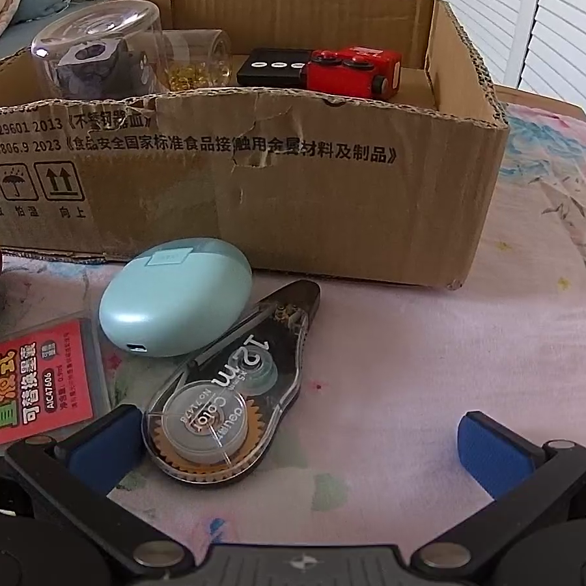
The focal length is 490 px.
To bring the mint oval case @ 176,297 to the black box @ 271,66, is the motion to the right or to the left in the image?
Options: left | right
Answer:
right
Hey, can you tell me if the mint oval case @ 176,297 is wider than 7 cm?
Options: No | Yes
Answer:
No
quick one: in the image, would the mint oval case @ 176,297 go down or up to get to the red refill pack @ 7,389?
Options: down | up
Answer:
down
